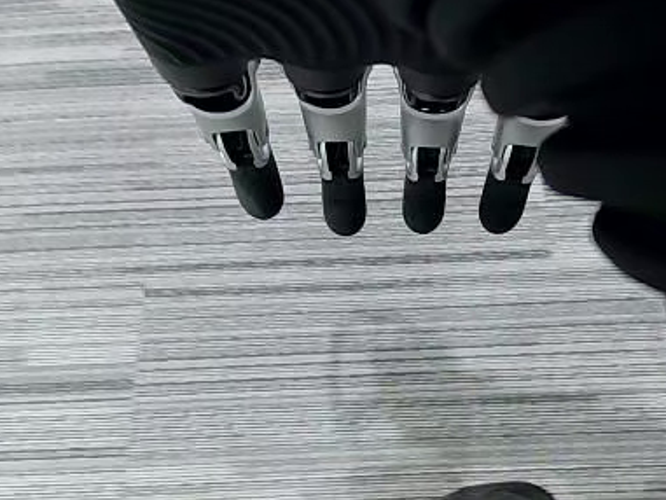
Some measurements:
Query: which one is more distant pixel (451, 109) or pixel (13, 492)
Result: pixel (13, 492)
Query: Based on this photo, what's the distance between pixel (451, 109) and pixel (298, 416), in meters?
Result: 0.478
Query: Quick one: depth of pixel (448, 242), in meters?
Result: 0.619
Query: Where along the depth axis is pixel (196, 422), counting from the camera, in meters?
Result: 0.568
